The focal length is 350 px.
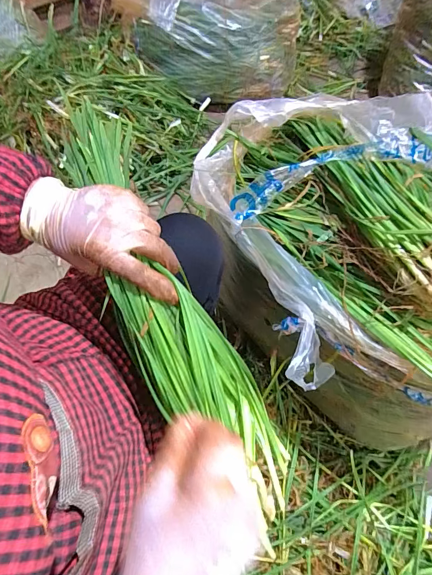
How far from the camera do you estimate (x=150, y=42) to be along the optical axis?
1107 mm

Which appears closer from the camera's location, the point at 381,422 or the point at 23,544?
the point at 23,544

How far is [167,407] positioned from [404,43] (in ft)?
4.429

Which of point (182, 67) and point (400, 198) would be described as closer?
point (400, 198)

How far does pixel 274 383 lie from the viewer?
0.716m

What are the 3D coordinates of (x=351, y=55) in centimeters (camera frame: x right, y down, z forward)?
(55.3, -94.4, 144.0)

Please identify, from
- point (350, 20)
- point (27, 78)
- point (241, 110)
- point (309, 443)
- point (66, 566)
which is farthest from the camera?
point (350, 20)

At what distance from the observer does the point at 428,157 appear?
1.712ft

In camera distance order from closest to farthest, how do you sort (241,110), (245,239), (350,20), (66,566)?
(66,566), (245,239), (241,110), (350,20)

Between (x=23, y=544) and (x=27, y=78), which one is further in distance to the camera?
(x=27, y=78)

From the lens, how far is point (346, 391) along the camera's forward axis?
56.5cm

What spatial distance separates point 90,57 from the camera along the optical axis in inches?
42.29

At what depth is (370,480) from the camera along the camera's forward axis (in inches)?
26.67

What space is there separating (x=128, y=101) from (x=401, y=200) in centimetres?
89.8

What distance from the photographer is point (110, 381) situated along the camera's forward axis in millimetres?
407

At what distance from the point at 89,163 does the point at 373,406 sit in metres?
0.520

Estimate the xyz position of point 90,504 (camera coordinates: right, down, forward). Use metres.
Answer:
(-0.100, 0.173, 0.282)

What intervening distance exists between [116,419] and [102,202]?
231mm

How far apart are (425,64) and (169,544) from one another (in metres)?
1.389

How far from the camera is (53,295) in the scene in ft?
1.525

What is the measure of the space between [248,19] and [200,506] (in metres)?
1.298

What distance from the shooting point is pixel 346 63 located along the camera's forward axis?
144.2 cm

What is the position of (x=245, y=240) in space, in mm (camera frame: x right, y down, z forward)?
(45, -72, 543)
